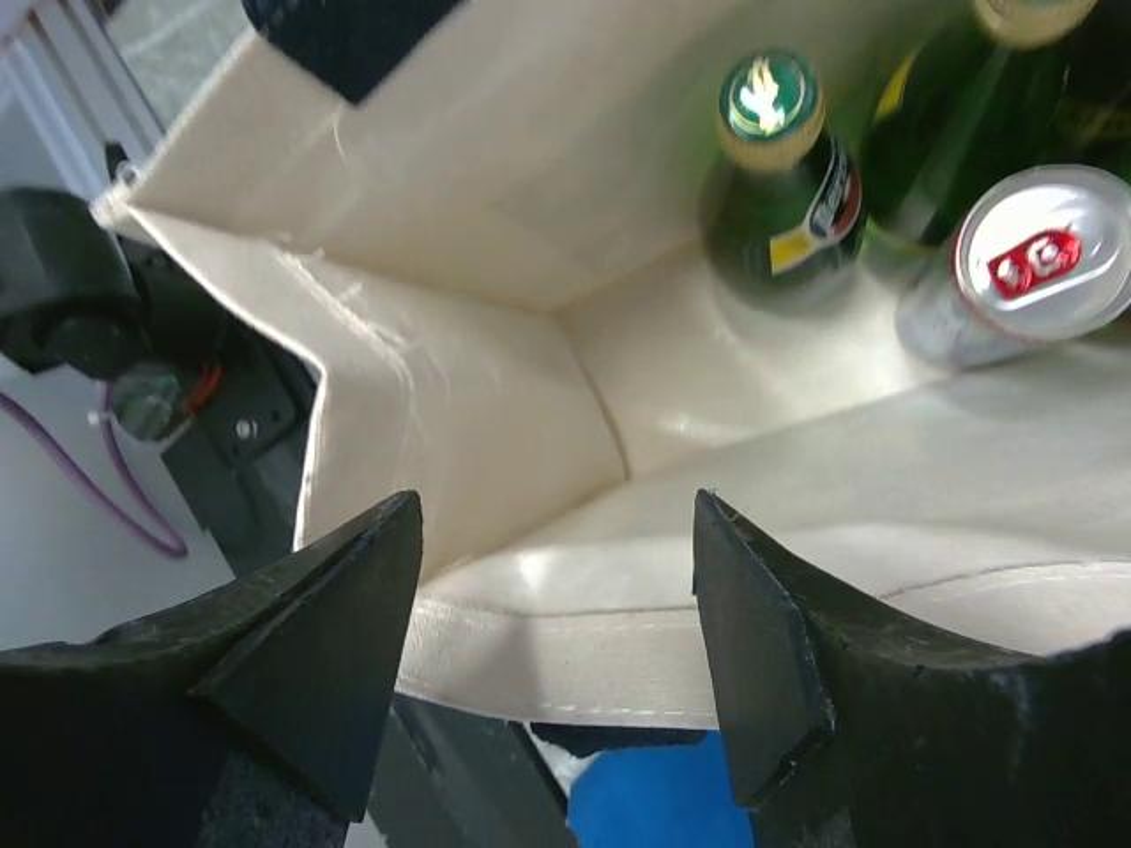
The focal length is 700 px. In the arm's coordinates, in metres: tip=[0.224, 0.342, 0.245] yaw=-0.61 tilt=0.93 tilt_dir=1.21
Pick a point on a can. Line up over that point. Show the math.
Can: pixel (1036, 257)
Where the gripper would land: (702, 464)
Offset right in the picture ≈ 0.117 m
Offset up in the picture ≈ 0.070 m
Picture right, in the arm's axes = (cos(yaw), sin(yaw)) = (cos(-0.61), sin(-0.61)) = (0.820, -0.573)
Picture up, in the arm's axes = (-sin(yaw), cos(yaw)) = (0.573, 0.820)
Move = offset right × picture right + offset up × picture up = 0.117 × (0.820, -0.573) + 0.070 × (0.573, 0.820) = (0.136, -0.010) m
New position = tip + move = (0.224, 0.342) + (0.136, -0.010) = (0.360, 0.332) m
Length of the move = √(0.136² + (-0.010)²) = 0.136 m
Lined up before the move (within 0.02 m)? 0.136 ≥ 0.02, so no
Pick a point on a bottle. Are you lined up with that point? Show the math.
Bottle: pixel (771, 161)
Where the gripper would land: (702, 464)
Offset right in the picture ≈ 0.042 m
Offset up in the picture ≈ 0.089 m
Picture right, in the arm's axes = (cos(yaw), sin(yaw)) = (cos(-0.61), sin(-0.61)) = (0.820, -0.573)
Picture up, in the arm's axes = (-sin(yaw), cos(yaw)) = (0.573, 0.820)
Move = offset right × picture right + offset up × picture up = 0.042 × (0.820, -0.573) + 0.089 × (0.573, 0.820) = (0.085, 0.049) m
New position = tip + move = (0.224, 0.342) + (0.085, 0.049) = (0.309, 0.391) m
Length of the move = √(0.085² + 0.049²) = 0.098 m
Lined up (within 0.02 m)? 0.098 ≥ 0.02, so no
